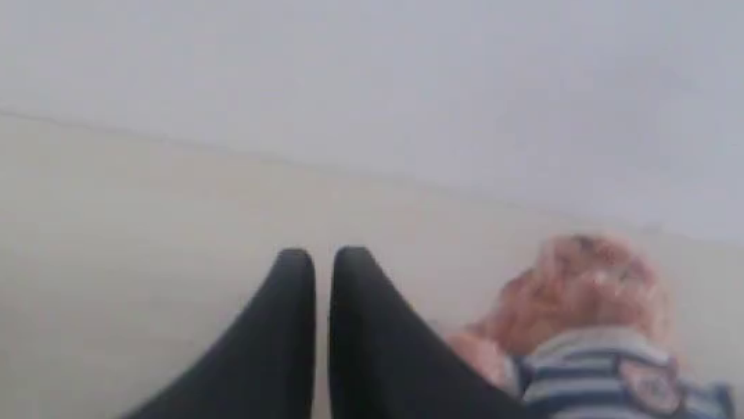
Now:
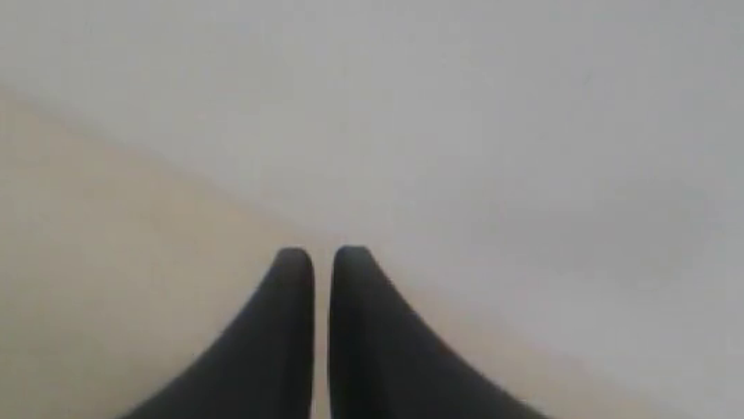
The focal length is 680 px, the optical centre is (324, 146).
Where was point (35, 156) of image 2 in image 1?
[105, 180]
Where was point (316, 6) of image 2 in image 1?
out of view
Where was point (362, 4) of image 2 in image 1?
out of view
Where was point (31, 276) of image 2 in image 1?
[133, 256]
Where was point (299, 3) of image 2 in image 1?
out of view
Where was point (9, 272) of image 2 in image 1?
[114, 257]
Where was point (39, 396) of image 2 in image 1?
[171, 329]
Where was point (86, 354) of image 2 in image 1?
[200, 297]
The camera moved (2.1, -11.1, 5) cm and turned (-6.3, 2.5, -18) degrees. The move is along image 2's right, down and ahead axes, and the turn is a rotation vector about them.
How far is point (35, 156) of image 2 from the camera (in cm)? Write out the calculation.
Match in image 1: (105, 180)
Lens distortion: small
With the camera's turn undone = (105, 180) rotated by (6.3, -2.5, 18) degrees = (83, 31)
Shift in y = 31 − 156 = -125 px
Pixels from centre = 31 − 146 = -115 px
Depth = (focal length × move down − pixels from centre × move ahead) ÷ shift = (680 × (-11.1) − (-115) × 5) ÷ (-125) = (-7548 − (-575)) ÷ (-125) = -6973 ÷ (-125) = 55.8 cm
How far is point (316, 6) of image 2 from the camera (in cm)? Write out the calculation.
Match in image 1: out of view, so can't triangulate
Depth ≈ 55.7 cm
